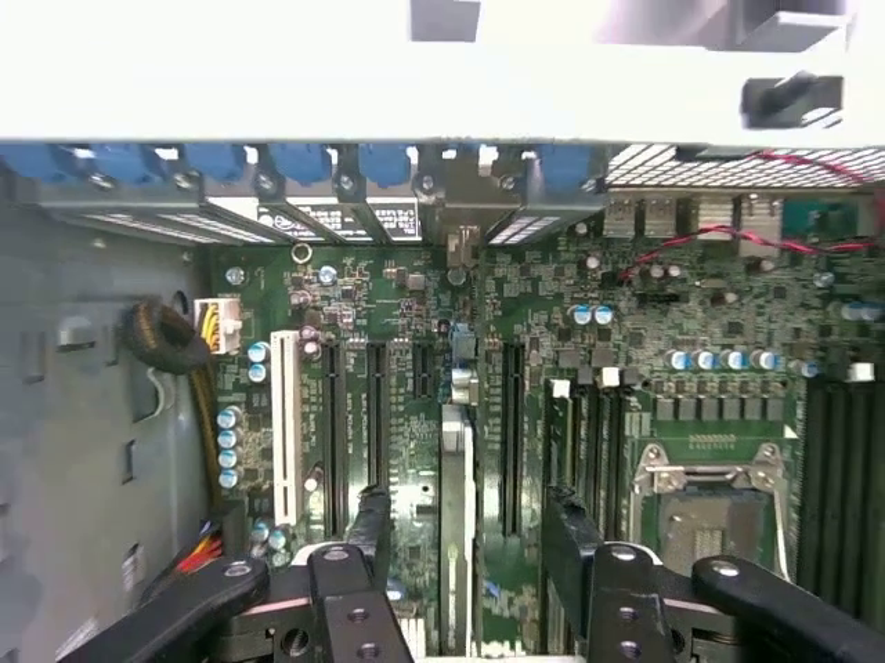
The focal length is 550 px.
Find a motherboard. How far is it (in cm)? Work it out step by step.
Position in the image: (631, 369)
Endpoints: (221, 466), (807, 407)
Size in pixels = √((807 − 221)² + (466 − 407)²) = 589 px
Actual size ≈ 27.3 cm
Depth = focal length × actual size / size in pixels = 550 × 27.3 / 589 = 25.5 cm
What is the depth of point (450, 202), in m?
0.14
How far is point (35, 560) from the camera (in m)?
0.15
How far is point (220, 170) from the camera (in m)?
0.13
